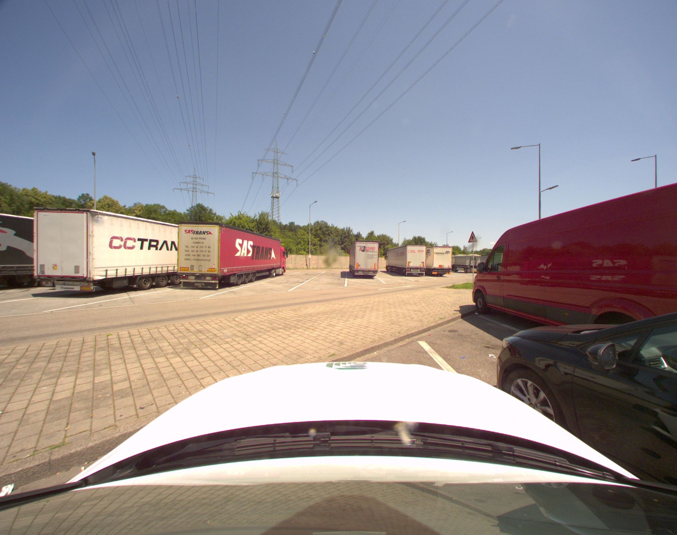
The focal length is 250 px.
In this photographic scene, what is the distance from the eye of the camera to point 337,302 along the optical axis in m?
9.48

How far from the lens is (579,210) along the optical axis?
4.47m

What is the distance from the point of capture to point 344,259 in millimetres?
55889

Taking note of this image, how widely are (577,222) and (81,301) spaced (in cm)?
1682

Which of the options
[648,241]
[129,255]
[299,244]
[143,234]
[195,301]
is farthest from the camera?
[299,244]

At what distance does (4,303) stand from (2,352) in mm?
10319

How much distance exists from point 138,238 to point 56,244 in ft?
10.1

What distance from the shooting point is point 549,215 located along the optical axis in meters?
5.23

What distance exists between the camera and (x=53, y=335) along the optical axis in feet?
18.4

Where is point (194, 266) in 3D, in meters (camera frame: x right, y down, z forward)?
(-8.81, 0.05, 15.05)

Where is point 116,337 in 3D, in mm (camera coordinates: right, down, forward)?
(-4477, 1385, 5001)

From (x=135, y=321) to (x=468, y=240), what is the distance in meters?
17.5

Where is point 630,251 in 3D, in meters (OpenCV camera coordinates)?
(4.00, -0.20, 3.52)

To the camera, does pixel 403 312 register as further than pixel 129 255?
No

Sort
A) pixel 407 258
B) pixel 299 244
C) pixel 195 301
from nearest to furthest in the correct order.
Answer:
pixel 195 301 → pixel 407 258 → pixel 299 244

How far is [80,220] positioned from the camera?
11.4 meters

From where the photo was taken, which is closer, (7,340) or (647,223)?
(647,223)

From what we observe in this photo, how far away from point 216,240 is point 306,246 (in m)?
36.5

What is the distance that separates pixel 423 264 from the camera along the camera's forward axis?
31.9m

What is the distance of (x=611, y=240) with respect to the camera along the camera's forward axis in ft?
12.5

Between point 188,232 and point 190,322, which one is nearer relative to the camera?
point 190,322

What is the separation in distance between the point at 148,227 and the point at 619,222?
18.9 meters

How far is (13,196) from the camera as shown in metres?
72.1
